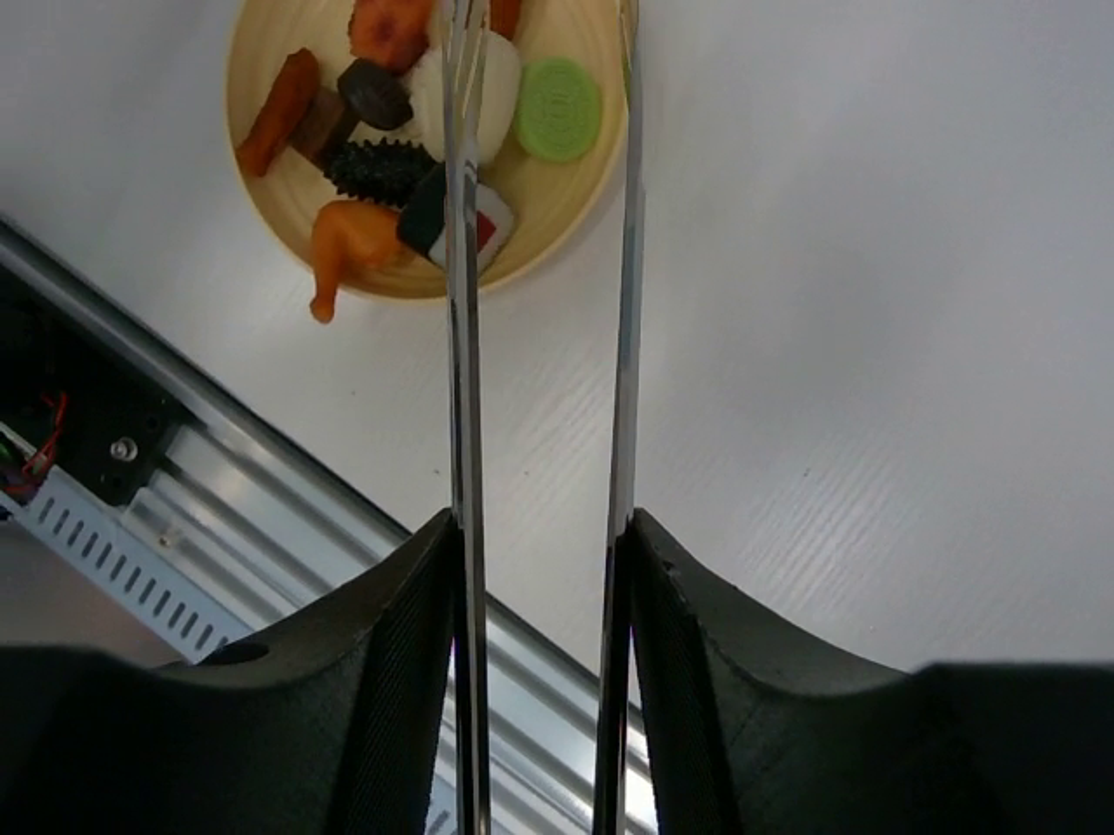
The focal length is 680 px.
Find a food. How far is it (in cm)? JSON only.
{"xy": [296, 86], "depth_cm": 32.2}
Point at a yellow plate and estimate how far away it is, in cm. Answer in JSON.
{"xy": [550, 199], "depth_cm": 32.8}
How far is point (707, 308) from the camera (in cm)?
32.6
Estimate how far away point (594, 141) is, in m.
0.32
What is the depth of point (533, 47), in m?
0.32
